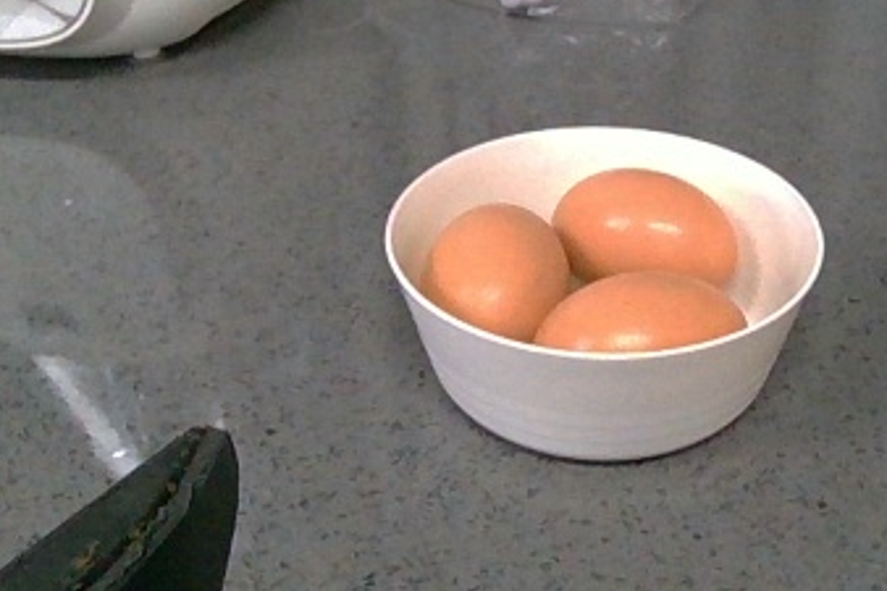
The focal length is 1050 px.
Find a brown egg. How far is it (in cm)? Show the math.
Location: (628, 308)
Edge pixels: (552, 311), (738, 311)
Size in the image = 738 - 552 = 186 px
Actual size ≈ 4.8 cm
Depth = focal length × actual size / size in the image = 1050 × 4.8 / 186 = 27.1 cm
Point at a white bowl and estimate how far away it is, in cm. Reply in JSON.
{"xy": [583, 405], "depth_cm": 25.1}
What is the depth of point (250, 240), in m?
0.37
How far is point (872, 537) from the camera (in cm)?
25.2
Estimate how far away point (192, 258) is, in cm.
35.7
